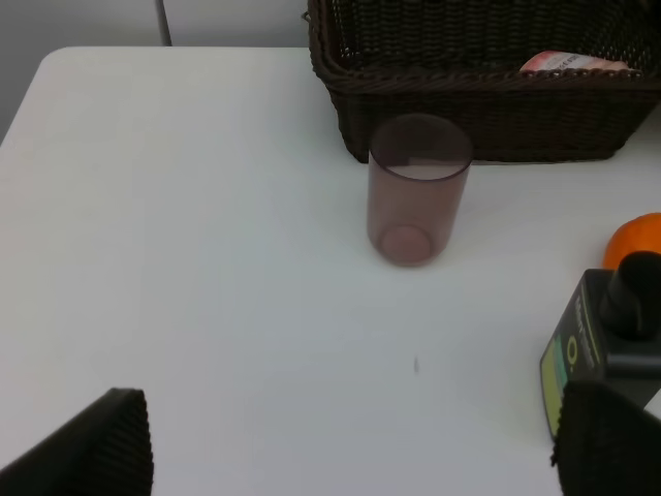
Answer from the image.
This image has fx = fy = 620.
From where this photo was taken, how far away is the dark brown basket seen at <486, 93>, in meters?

Around 0.467 m.

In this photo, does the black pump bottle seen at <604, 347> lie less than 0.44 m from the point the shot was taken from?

Yep

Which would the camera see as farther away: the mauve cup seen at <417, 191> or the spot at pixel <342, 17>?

The spot at pixel <342, 17>, by depth.

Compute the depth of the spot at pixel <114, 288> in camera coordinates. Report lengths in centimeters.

The camera is 45.4 cm from the spot at pixel <114, 288>.

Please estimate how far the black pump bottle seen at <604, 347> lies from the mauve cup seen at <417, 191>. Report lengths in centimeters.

Looks like 14.8 cm.

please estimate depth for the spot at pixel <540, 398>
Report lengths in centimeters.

The depth is 40.5 cm.

